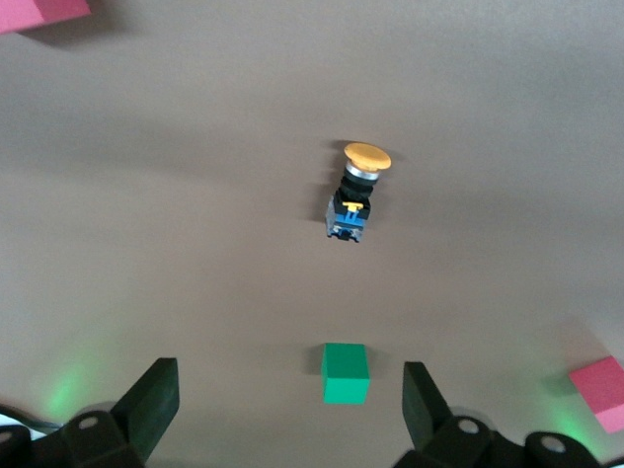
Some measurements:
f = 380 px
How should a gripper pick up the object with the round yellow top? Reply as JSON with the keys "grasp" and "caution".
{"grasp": "close the fingers gently around the black middle section", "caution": "avoid pressing on the yellow top or squeezing the blue end hard"}
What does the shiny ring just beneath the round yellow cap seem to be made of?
Metal, by its look
How much extra distance from the camera does the spot at pixel (195,271) have compared with the spot at pixel (58,134)? In inches, please.
Around 3.3 inches deeper.
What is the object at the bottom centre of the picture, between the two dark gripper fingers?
A green block
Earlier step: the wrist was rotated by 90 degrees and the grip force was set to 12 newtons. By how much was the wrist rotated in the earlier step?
90 degrees
